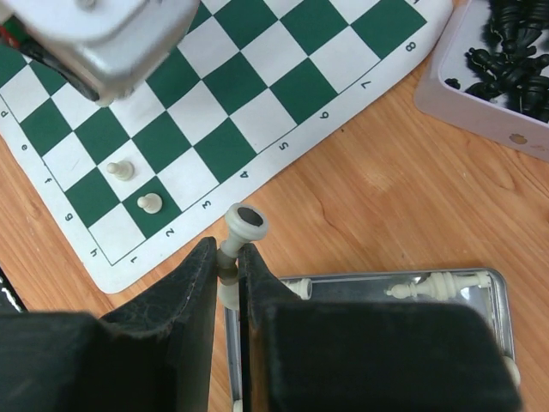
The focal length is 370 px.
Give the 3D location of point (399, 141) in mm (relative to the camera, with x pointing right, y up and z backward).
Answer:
(89, 47, -273)

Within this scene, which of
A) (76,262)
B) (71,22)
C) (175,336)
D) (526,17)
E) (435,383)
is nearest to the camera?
(435,383)

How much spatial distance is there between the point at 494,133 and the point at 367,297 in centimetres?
13.9

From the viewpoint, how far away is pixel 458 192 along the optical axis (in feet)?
0.886

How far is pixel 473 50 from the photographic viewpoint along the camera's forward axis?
0.864ft

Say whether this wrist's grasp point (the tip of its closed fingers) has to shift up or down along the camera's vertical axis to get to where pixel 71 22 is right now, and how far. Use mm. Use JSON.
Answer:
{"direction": "up", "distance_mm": 65}

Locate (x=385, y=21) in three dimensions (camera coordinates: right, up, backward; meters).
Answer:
(0.080, 0.134, -0.272)

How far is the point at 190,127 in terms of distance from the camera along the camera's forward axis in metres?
0.284

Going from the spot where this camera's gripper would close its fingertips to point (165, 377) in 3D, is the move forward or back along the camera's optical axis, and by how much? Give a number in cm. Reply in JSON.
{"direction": "back", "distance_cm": 9.3}

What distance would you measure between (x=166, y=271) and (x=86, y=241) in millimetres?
73

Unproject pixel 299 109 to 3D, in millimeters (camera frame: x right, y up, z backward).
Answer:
(18, 72, -277)

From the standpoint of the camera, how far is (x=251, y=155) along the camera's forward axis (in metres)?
0.279

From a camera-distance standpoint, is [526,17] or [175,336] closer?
[175,336]

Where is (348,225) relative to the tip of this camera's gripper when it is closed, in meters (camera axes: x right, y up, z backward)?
(0.073, 0.003, -0.128)

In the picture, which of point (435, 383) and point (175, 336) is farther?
point (175, 336)

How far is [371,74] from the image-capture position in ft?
0.892

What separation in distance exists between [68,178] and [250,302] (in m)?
0.270

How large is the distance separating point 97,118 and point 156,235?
108mm

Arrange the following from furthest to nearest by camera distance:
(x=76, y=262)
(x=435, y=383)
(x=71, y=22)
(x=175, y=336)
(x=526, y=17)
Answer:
(x=76, y=262) > (x=526, y=17) > (x=71, y=22) > (x=175, y=336) > (x=435, y=383)

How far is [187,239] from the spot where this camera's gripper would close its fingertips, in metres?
0.145

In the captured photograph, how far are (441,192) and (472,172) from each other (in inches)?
0.99

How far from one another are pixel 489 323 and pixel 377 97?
0.175 metres

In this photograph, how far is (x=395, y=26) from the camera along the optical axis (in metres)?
0.271

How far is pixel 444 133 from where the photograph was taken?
271 mm

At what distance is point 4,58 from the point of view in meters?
0.297

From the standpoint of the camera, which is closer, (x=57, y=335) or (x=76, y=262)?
(x=57, y=335)

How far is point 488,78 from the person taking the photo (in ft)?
0.869
